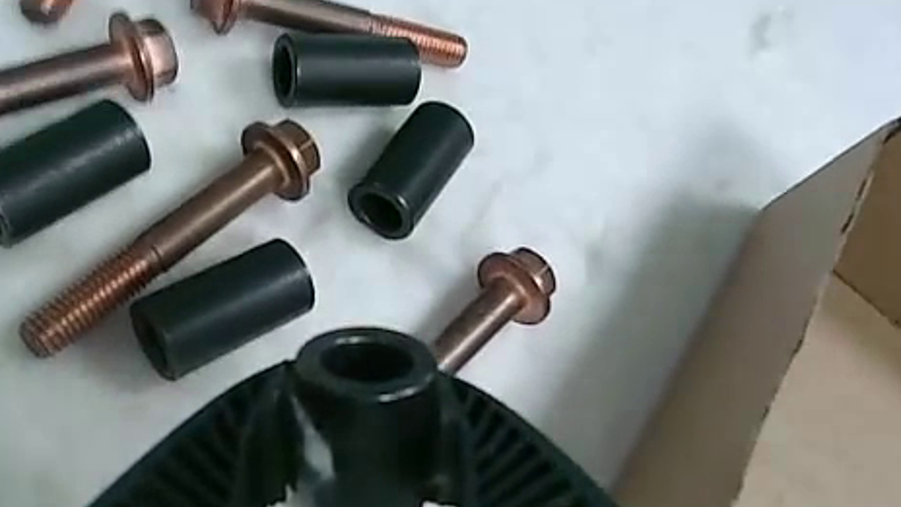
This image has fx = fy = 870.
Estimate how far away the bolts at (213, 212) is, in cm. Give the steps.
Actual size ≈ 7.5 cm
Endpoints: (45, 356), (307, 134)
Size in the image = √((307 - 45)² + (356 - 134)²) = 343 px
Distance from the camera = focal length × actual size / size in the image = 870 × 7.5 / 343 = 19.0 cm
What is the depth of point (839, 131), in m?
0.324
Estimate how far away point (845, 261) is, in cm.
25.9
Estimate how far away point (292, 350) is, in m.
0.199
